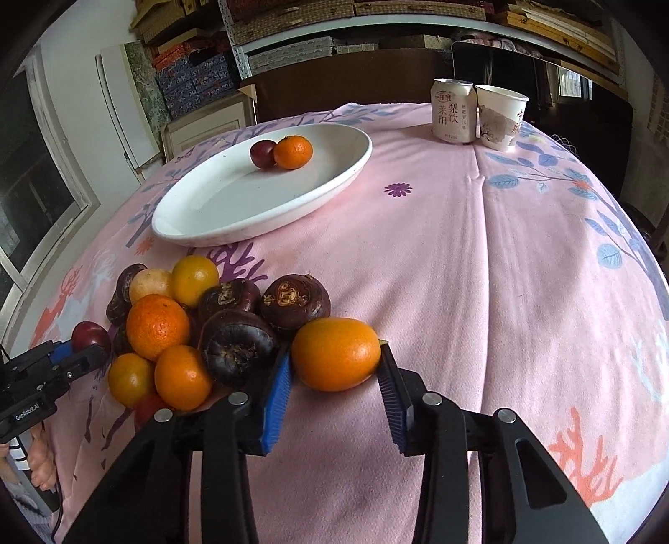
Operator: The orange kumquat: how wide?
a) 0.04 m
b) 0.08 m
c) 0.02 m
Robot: a
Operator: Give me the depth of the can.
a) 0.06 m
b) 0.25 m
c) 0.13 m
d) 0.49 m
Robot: b
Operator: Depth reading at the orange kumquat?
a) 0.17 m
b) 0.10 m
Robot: b
